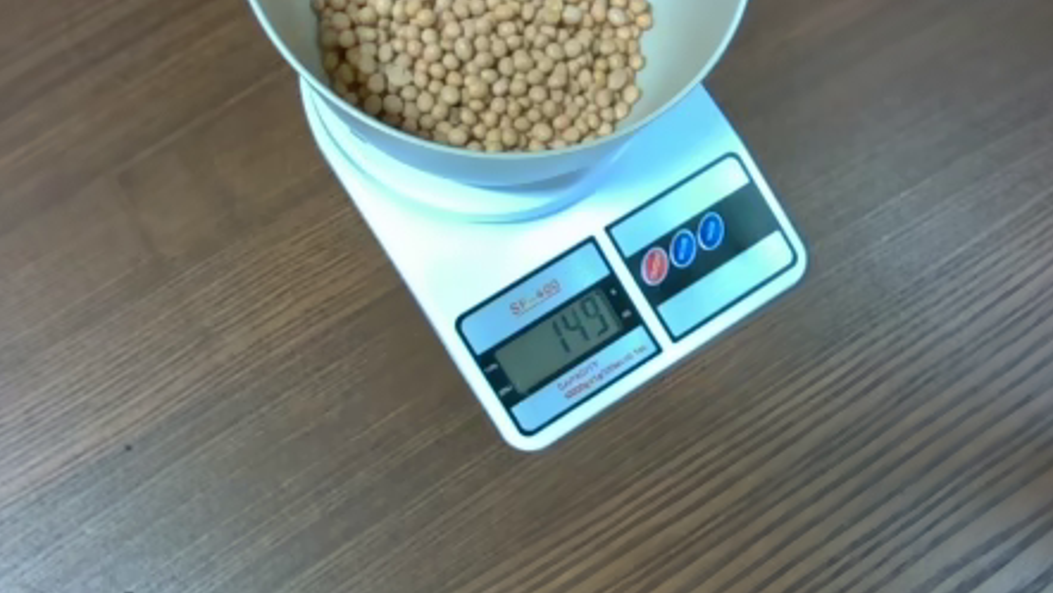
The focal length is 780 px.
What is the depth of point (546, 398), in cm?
31.0
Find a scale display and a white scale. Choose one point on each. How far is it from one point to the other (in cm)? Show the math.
Scale display: at (580, 327), depth ≈ 31.4 cm
White scale: at (580, 277), depth ≈ 31.4 cm
Offset in the image plane ≈ 2.0 cm
Depth offset = 31.4 - 31.4 = 0.0 cm
Distance = sqrt(offset in the image plane^2 + depth offset^2) = sqrt(2.0^2 + 0.0^2) = 2.0 cm
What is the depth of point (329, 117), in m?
0.294
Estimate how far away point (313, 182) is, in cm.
33.1
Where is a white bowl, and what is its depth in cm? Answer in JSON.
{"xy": [696, 15], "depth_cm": 27.2}
